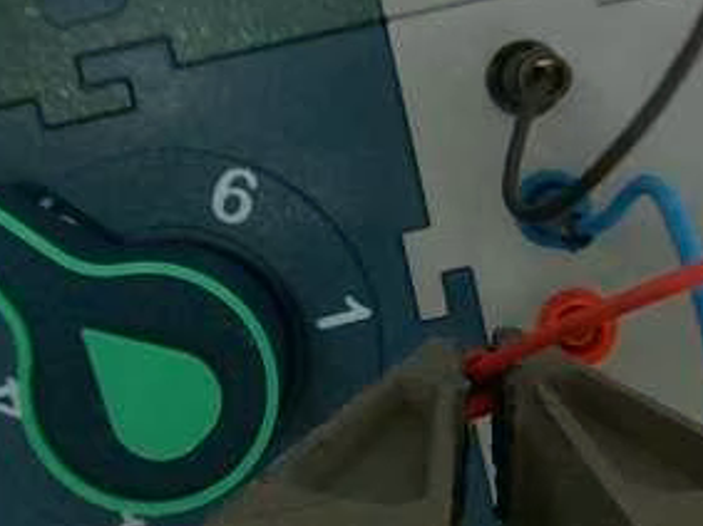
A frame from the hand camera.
Tell me the distance between pixel 470,145 and the green knob at 117,385. Use meters. -> 0.071
How far away from the viewer does the green knob at 117,385 sit, in meters? -> 0.169
How far off is pixel 185,358 from whoever took this picture, in meters? -> 0.169
Give me the range from the camera to pixel 53,390. Use meters. -> 0.170
distance pixel 53,390 and pixel 11,375
Use meters. -> 0.024
What is the distance between the camera and pixel 353,150, in meters? -> 0.183
Depth estimate for pixel 11,375, please. Use meters. -> 0.191
How far off is pixel 234,224 from whoever took this picture, in meters? -> 0.185
